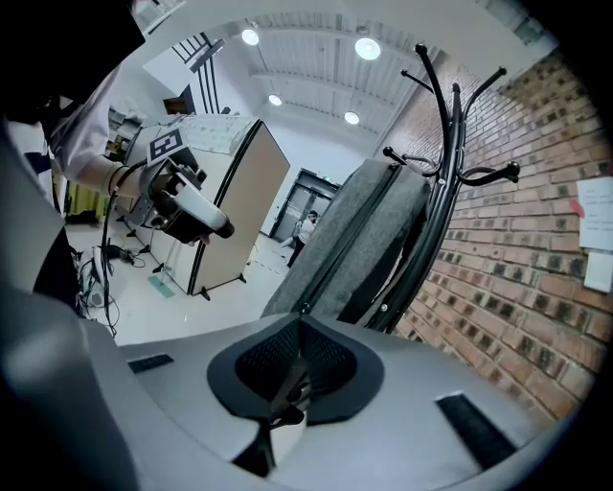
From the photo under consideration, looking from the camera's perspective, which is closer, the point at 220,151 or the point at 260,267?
the point at 220,151

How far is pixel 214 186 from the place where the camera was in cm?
105.6

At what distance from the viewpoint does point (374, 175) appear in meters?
0.149

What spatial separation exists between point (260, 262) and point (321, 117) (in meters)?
5.949

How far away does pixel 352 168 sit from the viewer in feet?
16.009

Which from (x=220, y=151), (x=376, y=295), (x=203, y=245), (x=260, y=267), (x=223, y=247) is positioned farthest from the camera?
(x=260, y=267)

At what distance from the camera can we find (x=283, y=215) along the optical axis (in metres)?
5.548

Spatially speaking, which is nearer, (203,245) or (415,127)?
(203,245)

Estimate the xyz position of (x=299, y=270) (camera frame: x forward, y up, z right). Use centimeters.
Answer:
(13.2, -2.5, -0.4)

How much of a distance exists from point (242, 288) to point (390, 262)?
2042 millimetres

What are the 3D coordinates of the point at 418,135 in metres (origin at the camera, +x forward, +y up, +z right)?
(1.348, 1.427, 1.511)

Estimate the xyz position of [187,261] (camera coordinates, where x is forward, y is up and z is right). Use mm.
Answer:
(1184, -172, -1132)

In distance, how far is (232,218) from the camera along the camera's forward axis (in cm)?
134.0

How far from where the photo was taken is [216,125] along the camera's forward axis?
3.351 feet

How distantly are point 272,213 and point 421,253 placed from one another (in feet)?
18.444

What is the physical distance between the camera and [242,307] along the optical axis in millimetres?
1512

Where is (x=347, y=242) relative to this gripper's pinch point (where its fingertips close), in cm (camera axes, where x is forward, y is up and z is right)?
(2.3, 5.4, 4.7)

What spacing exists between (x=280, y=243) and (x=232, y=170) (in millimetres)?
4610

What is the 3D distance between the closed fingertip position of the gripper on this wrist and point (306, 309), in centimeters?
2.6

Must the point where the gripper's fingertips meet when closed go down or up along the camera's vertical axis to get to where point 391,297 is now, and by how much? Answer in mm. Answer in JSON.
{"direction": "down", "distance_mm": 38}

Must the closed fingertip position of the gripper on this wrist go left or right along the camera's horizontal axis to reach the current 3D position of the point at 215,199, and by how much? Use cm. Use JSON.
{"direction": "left", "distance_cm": 71.6}

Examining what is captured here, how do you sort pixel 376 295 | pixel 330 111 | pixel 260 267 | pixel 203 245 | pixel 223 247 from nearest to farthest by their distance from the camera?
pixel 376 295, pixel 203 245, pixel 223 247, pixel 260 267, pixel 330 111

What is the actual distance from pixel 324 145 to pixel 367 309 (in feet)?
20.078

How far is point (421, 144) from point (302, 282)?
2.110 meters

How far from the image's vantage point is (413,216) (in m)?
0.132

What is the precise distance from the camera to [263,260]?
326.7cm

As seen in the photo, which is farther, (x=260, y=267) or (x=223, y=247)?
(x=260, y=267)
